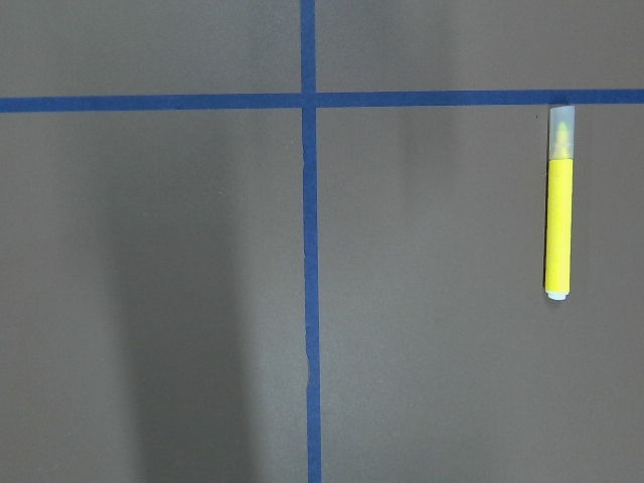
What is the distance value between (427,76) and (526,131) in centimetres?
8.1

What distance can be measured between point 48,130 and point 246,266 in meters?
0.166

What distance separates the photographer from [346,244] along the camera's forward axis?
334 millimetres

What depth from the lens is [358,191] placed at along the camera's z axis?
330 millimetres

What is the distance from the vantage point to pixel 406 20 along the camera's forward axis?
31.9cm

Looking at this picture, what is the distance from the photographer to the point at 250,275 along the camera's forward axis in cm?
33.5

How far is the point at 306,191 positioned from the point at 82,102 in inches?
6.57

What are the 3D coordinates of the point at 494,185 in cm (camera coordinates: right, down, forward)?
(12.3, -3.9, 33.2)

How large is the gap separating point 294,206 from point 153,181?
0.330 ft

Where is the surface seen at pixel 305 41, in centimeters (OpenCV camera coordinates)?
(-1.2, -13.6, 31.9)

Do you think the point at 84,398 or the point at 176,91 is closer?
the point at 176,91

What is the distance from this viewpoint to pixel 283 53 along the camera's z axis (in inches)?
12.58

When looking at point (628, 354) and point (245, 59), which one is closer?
point (245, 59)

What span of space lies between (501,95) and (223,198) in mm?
208

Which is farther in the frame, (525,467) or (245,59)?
(525,467)

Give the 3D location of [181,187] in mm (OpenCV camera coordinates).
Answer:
(-99, -37, 328)

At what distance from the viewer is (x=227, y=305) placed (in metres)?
0.337

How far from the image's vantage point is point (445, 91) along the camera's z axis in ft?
1.063

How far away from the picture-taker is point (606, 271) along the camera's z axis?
0.340m

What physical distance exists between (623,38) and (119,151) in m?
0.361

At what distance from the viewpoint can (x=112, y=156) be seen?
0.325 metres
